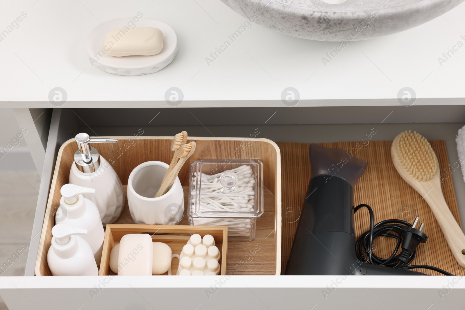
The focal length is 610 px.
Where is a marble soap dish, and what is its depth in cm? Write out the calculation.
Location: (130, 60)
Edge pixels: (87, 48), (177, 47)
Apparent size = √((177 - 87)² + (48 - 47)²) = 90 px
True size ≈ 12.7 cm
Distance = focal length · true size / apparent size = 610 · 12.7 / 90 = 86.1 cm
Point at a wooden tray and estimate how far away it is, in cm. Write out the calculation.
Location: (203, 151)
Edge pixels: (54, 173), (279, 205)
Apparent size = √((279 - 54)² + (205 - 173)²) = 227 px
True size ≈ 35.0 cm
Distance = focal length · true size / apparent size = 610 · 35.0 / 227 = 94.1 cm
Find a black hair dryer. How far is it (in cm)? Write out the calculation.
Location: (331, 219)
Edge pixels: (329, 148), (332, 274)
Apparent size = √((332 - 329)² + (274 - 148)²) = 126 px
True size ≈ 19.4 cm
Distance = focal length · true size / apparent size = 610 · 19.4 / 126 = 93.9 cm
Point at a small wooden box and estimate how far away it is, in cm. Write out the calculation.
Location: (164, 238)
Edge pixels: (103, 241), (227, 239)
Apparent size = √((227 - 103)² + (241 - 239)²) = 124 px
True size ≈ 18.4 cm
Distance = focal length · true size / apparent size = 610 · 18.4 / 124 = 90.5 cm
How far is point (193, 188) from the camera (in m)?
0.941
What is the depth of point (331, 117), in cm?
114.9
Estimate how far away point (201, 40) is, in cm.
88.5
